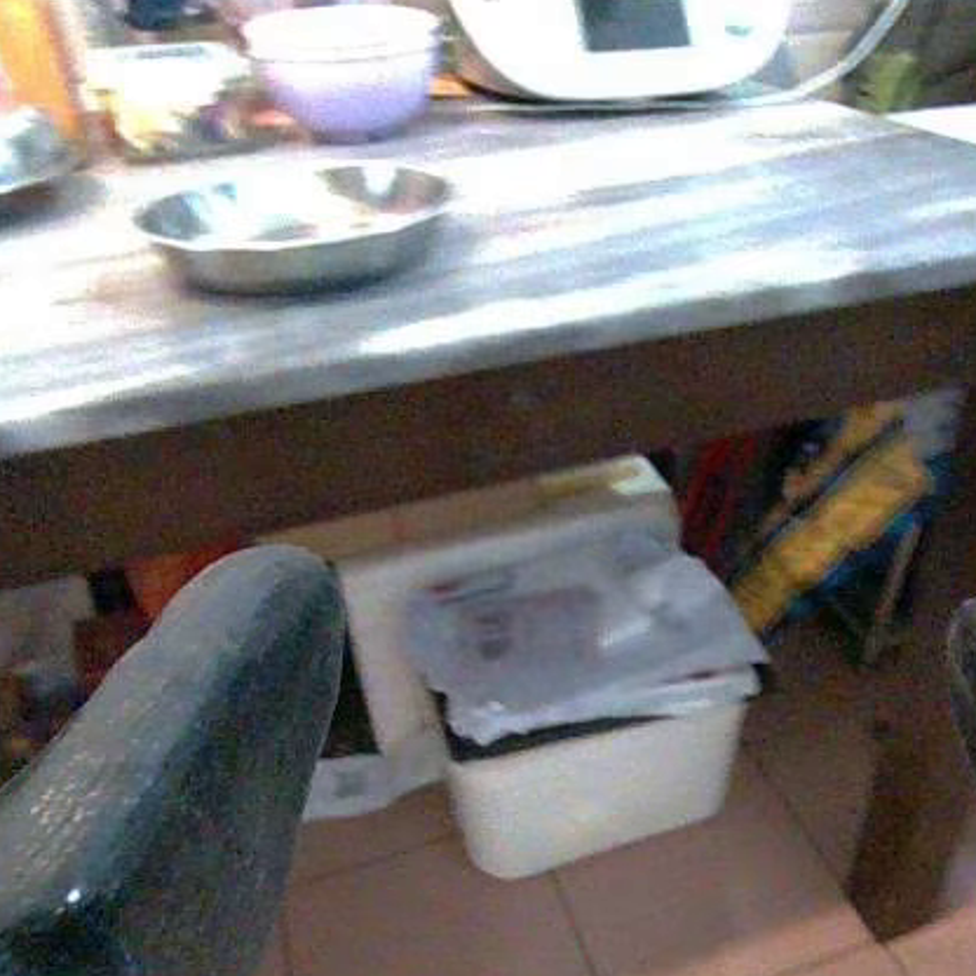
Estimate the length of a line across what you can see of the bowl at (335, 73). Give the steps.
Actual size ≈ 12.3 cm
Edge pixels: (259, 73), (432, 73)
Apparent size = 432 - 259 = 173 px
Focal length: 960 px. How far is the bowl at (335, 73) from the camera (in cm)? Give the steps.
Depth = focal length * actual size / apparent size = 960 * 12.3 / 173 = 68.3 cm
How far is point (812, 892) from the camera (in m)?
0.976
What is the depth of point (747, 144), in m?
0.663
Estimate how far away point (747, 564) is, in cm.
107.0
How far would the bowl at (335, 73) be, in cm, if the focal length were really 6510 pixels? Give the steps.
Depth = focal length * actual size / apparent size = 6510 * 12.3 / 173 = 462.8 cm
